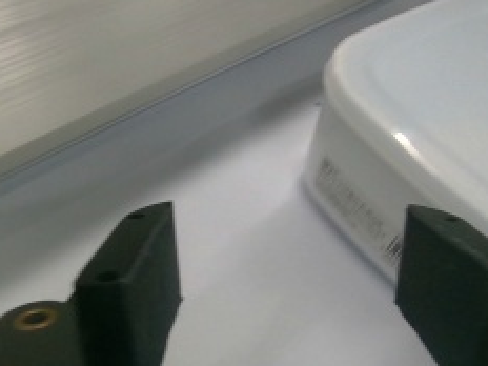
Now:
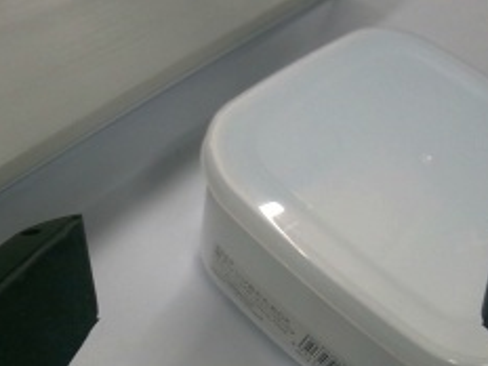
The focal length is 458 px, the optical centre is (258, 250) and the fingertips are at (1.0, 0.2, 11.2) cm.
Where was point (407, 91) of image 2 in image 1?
out of view
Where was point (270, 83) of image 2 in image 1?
[387, 25]
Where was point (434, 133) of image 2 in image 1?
out of view
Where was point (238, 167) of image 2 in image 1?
[362, 87]
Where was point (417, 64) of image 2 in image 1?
out of view
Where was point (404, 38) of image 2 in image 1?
out of view
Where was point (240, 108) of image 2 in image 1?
[362, 40]
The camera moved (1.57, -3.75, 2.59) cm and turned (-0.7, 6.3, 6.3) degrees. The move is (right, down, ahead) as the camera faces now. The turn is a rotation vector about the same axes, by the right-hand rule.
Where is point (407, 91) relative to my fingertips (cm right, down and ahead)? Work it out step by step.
Match in image 1: out of view, so can't triangulate
Depth by eye ≈ 16.5 cm
Right of the camera = (x - centre x) · depth / focal length = (407 - 258) · 16.5 / 458 = 5.4 cm
Down from the camera = (y - centre y) · depth / focal length = (91 - 250) · 16.5 / 458 = -5.7 cm
Offset = (right, down, depth) - fingertips = (5.4, -5.7, 16.5) - (1.0, 0.2, 11.2) = (4.4, -5.9, 5.3) cm
Would the fingertips close on that exact spot? no
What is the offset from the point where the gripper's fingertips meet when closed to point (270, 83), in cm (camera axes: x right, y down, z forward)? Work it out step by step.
Match in image 1: (387, 25)
Lens distortion: small
With the camera's turn undone = (387, 25) rotated by (0.7, -6.3, -6.3) degrees = (310, 13)
Shift in y = 13 - 83 = -70 px
Pixels from centre = 13 - 250 = -237 px
Depth = (focal length · move down - pixels from centre · move ahead) / shift = (458 · (-3.75) - (-237) · 2.59) / (-70) = (-1717.5 - (-613.83)) / (-70) = -1103.67 / (-70) = 15.8 cm
Right of the camera = (x - centre x) · depth / focal length = (270 - 258) · 15.8 / 458 = 0.4 cm
Down from the camera = (y - centre y) · depth / focal length = (83 - 250) · 15.8 / 458 = -5.8 cm
Offset = (right, down, depth) - fingertips = (0.4, -5.8, 15.8) - (1.0, 0.2, 11.2) = (-0.6, -6.0, 4.6) cm
Would the fingertips close on that exact spot? no
